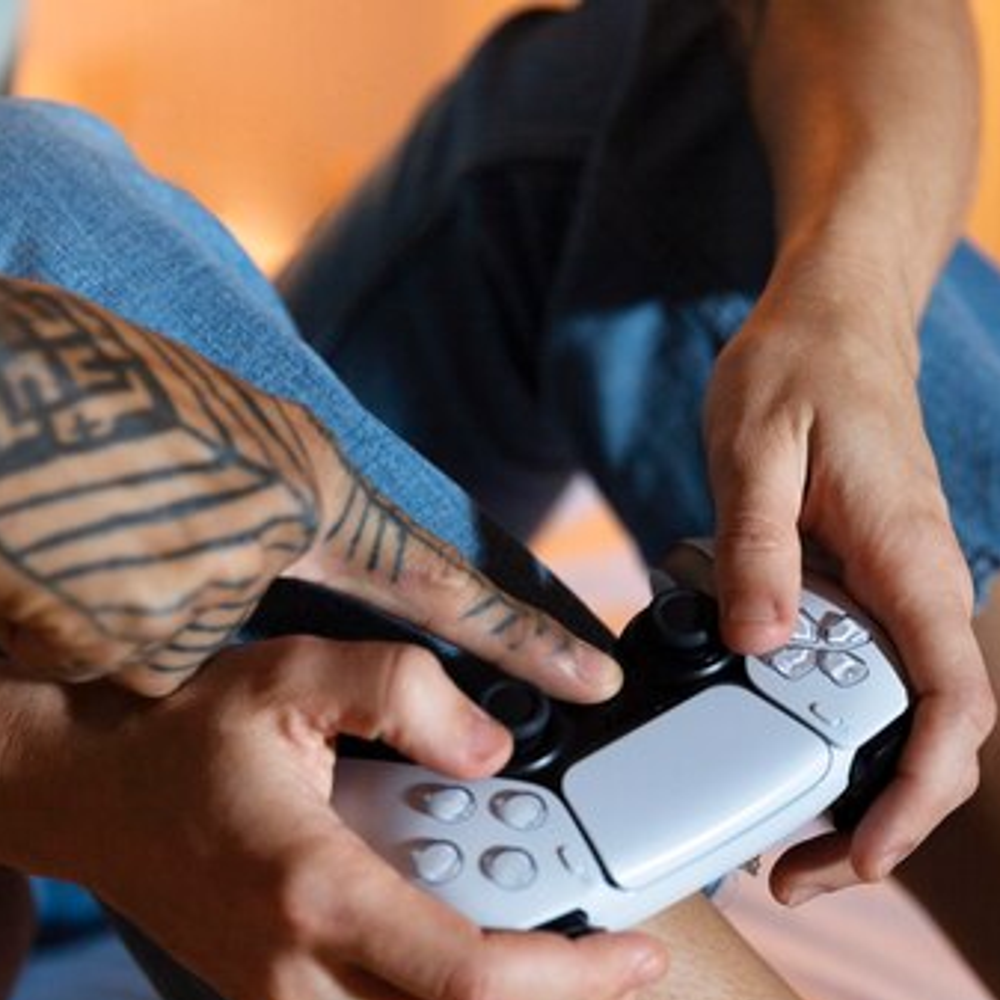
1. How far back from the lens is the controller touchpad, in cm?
Roughly 85.3 centimeters.
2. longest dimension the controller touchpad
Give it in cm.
Roughly 6.0 centimeters.
